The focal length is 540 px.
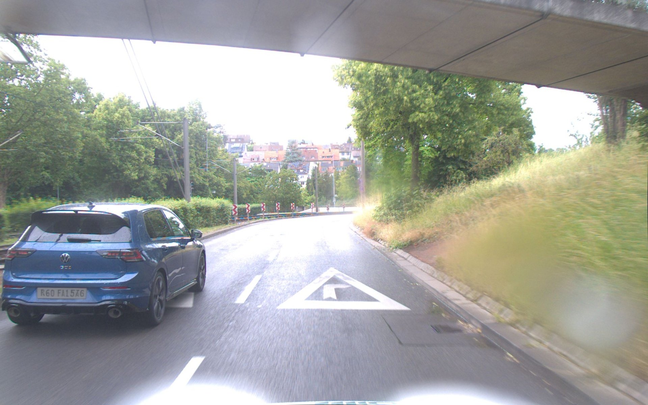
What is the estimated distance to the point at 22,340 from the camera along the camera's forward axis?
5313 millimetres

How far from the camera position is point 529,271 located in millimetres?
7593

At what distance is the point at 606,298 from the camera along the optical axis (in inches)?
219

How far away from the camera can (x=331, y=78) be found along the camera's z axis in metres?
18.9

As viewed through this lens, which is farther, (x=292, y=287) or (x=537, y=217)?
(x=292, y=287)

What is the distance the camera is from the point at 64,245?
214 inches

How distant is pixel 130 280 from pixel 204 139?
69684 millimetres

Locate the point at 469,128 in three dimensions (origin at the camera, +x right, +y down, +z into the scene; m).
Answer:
(5.12, -2.45, 19.89)

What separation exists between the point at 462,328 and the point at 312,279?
4.59 metres

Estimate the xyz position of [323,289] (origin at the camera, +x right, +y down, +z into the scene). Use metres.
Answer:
(-0.11, 1.55, 9.80)

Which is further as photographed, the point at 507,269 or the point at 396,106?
the point at 396,106

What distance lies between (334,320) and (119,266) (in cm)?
299

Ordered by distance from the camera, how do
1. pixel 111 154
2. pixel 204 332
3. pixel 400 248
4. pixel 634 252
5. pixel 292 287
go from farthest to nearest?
pixel 111 154, pixel 400 248, pixel 292 287, pixel 204 332, pixel 634 252

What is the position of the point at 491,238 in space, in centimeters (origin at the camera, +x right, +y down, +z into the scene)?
(263, 61, 881)

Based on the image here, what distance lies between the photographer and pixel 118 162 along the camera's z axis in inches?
2180

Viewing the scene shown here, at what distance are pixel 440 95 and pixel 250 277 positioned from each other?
11552mm

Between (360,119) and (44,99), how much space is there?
3485 centimetres

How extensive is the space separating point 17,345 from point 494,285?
19.7 ft

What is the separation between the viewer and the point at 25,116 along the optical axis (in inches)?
1754

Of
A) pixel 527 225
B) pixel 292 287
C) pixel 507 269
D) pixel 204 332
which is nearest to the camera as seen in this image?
pixel 204 332

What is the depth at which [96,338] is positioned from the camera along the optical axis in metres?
5.61

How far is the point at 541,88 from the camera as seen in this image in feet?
54.5

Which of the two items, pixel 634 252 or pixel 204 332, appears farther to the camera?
pixel 204 332
